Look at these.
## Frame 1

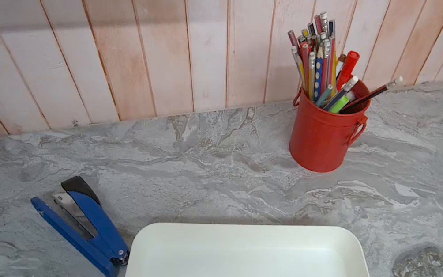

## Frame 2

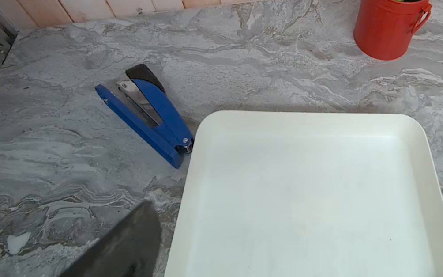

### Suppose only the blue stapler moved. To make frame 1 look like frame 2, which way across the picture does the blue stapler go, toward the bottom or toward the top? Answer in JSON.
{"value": "toward the top"}

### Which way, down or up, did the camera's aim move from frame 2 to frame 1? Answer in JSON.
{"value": "up"}

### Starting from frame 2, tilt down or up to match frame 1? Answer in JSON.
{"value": "up"}

